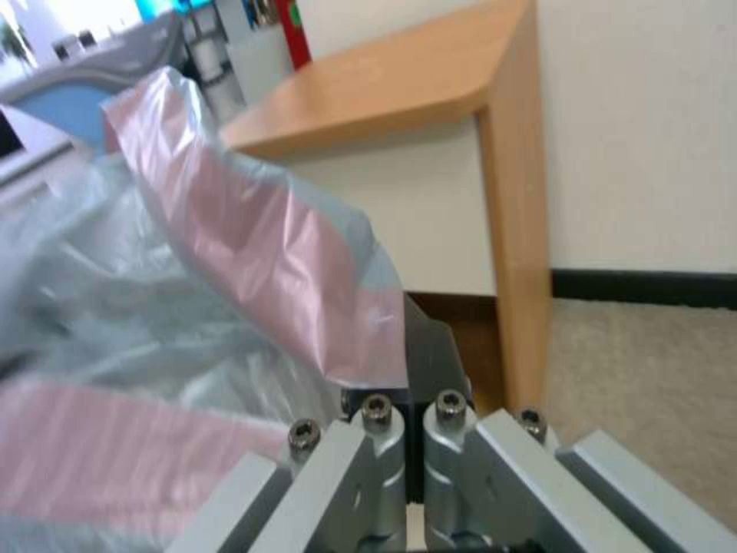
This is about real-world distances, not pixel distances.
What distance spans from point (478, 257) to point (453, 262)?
0.028 metres

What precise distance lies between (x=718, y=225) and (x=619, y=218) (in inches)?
5.01

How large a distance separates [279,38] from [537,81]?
72.4cm

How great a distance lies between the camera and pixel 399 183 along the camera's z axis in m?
0.375

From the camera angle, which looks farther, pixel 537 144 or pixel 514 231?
pixel 537 144

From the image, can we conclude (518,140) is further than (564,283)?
No

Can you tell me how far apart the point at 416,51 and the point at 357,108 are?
14.3 centimetres

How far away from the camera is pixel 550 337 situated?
2.266 ft

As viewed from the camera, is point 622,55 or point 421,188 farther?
point 622,55

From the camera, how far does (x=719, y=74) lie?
47.9 cm

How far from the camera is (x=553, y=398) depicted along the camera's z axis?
614 millimetres

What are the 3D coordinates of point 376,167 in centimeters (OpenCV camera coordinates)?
(0.8, -8.4, 37.8)

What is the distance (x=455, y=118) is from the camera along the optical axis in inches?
11.85

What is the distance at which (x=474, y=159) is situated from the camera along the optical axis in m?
0.327

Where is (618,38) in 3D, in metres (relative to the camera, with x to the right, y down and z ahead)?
(0.343, -0.247, 0.506)

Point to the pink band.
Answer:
(292, 262)

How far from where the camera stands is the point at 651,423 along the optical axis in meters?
0.539

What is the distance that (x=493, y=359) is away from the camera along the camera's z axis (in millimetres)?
618
